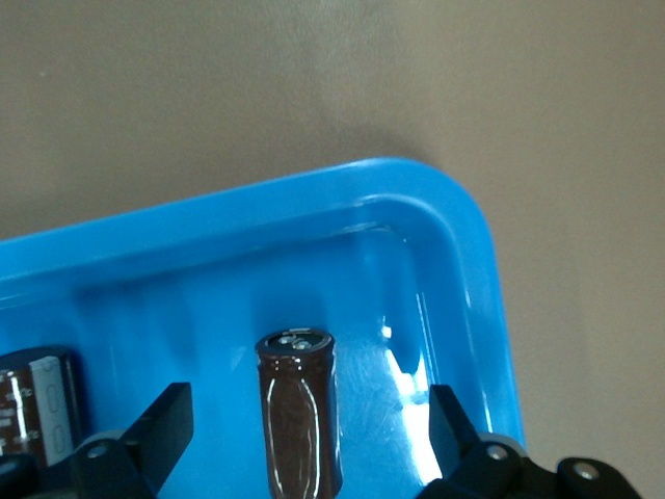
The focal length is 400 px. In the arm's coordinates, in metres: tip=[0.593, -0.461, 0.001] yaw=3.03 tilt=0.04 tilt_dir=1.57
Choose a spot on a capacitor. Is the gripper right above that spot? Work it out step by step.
Capacitor: at (298, 410)
Spot straight below the gripper: (310, 406)
Offset right in the image ≈ -0.002 m
Offset up in the image ≈ 0.011 m
Image right, in the arm's axes = (cos(yaw), sin(yaw)) = (cos(3.03), sin(3.03)) = (-0.994, 0.111)
Image up, in the arm's axes = (-sin(yaw), cos(yaw)) = (-0.111, -0.994)
Move = offset right × image right + offset up × image up = -0.002 × (-0.994, 0.111) + 0.011 × (-0.111, -0.994) = (0.001, -0.011) m
Goal = tip + move = (0.593, -0.461) + (0.001, -0.011) = (0.594, -0.472) m
Length of the move = √(0.001² + (-0.011)²) = 0.011 m
Lined up (within 0.02 m)? 0.011 < 0.02, so yes
